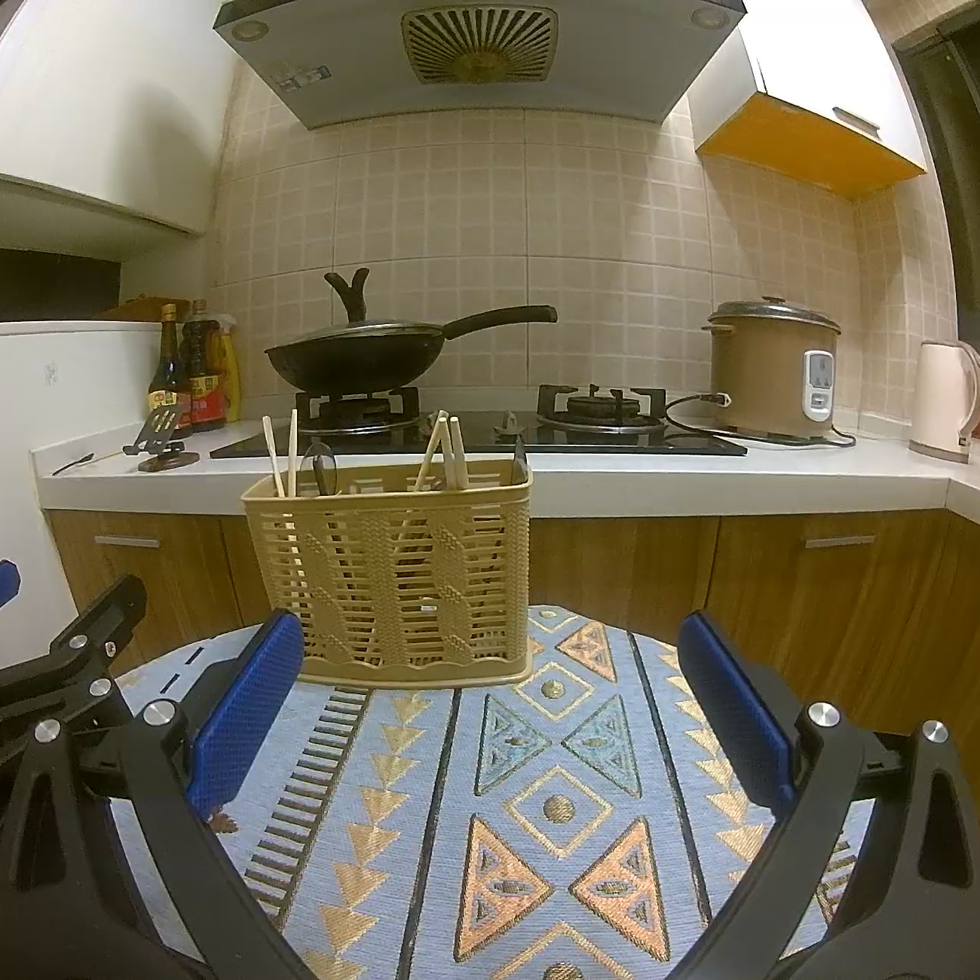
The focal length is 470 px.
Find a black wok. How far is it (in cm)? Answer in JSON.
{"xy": [364, 355], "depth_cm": 64.0}
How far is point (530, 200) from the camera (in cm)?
90.5
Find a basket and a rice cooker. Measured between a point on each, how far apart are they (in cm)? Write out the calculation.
Basket: pixel (405, 590), depth: about 28.3 cm
Rice cooker: pixel (774, 348), depth: about 66.3 cm
Difference in the image plane: about 61.5 cm
Depth difference = 66.3 - 28.3 = 38.0 cm
Distance = sqrt(difference in the image plane^2 + depth difference^2) = sqrt(61.5^2 + 38.0^2) = 72.3 cm
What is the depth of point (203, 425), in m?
0.853
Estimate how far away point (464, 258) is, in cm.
94.5
